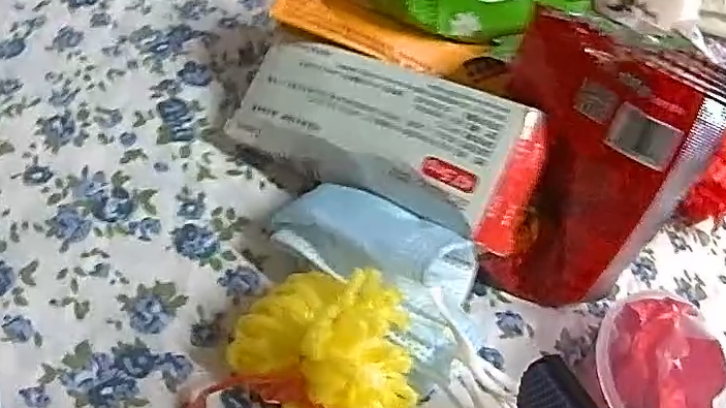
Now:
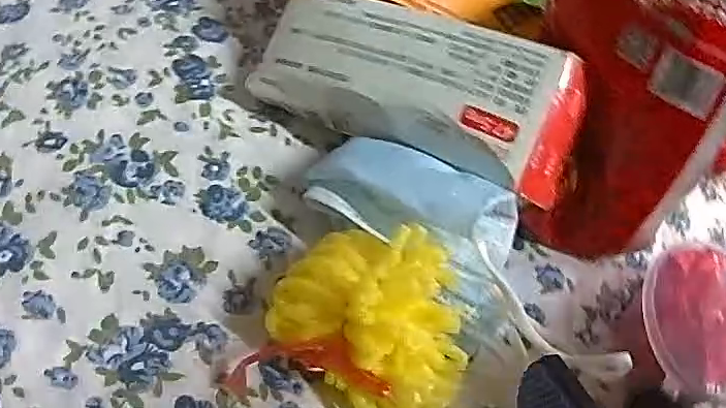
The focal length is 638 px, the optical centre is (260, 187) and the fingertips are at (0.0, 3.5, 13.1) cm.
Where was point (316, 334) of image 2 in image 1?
[273, 367]
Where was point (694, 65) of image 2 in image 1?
[650, 120]
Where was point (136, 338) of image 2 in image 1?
[107, 364]
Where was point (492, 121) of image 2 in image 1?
[452, 172]
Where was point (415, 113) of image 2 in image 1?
[380, 161]
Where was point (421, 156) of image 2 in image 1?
[385, 203]
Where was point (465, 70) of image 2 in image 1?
[429, 122]
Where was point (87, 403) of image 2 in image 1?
out of view
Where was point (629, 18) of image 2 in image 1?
[589, 74]
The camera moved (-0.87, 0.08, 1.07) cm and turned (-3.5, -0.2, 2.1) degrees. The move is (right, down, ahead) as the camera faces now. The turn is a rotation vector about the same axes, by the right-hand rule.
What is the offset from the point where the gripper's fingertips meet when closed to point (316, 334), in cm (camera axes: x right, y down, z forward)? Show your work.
In image 1: (273, 367)
Lens distortion: small
Corrected for the turn = (273, 367) rotated by (3.5, 0.2, -2.1) degrees = (281, 325)
Disparity in x = 281 - 316 = -35 px
Pixels from centre = 281 - 260 = 21 px
Depth = (focal length · move right - pixels from centre · move ahead) / disparity = (638 · (-0.87) - 21 · 1.07) / (-35) = (-555.06 - 22.47) / (-35) = -577.53 / (-35) = 16.5 cm
Right of the camera = (x - centre x) · depth / focal length = (316 - 260) · 16.5 / 638 = 1.4 cm
Down from the camera = (y - centre y) · depth / focal length = (334 - 187) · 16.5 / 638 = 3.8 cm
From the fingertips = (right, down, depth) - fingertips = (1.4, 3.8, 16.5) - (0.0, 3.5, 13.1) = (1.4, 0.3, 3.4) cm
Between the fingers? no
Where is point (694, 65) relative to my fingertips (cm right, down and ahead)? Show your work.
In image 1: (650, 120)
Lens distortion: too large to triangulate
Depth ≈ 14.2 cm
Right of the camera ≈ 11.8 cm
Down from the camera ≈ -3.3 cm
From the fingertips = (right, down, depth) - fingertips = (11.8, -3.3, 14.2) - (0.0, 3.5, 13.1) = (11.8, -6.8, 1.1) cm
Between the fingers? no
